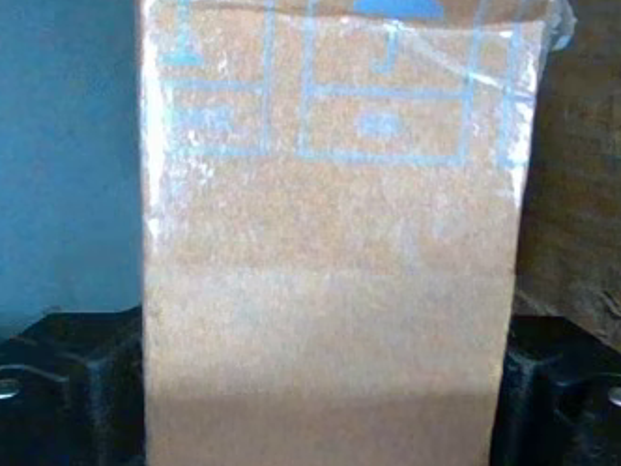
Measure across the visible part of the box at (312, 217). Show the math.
Physical span ≈ 5.3 cm
Edge pixels: (144, 217), (519, 217)
Span in the image = 519 - 144 = 375 px
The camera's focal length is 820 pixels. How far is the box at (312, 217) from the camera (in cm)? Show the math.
Depth = focal length × physical span / span in the image = 820 × 5.3 / 375 = 11.6 cm
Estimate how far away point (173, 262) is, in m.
0.12
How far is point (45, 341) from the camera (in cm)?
12.7
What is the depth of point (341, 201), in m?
0.12
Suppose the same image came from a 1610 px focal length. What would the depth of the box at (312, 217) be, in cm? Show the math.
Depth = focal length × physical span / span in the image = 1610 × 5.3 / 375 = 22.8 cm
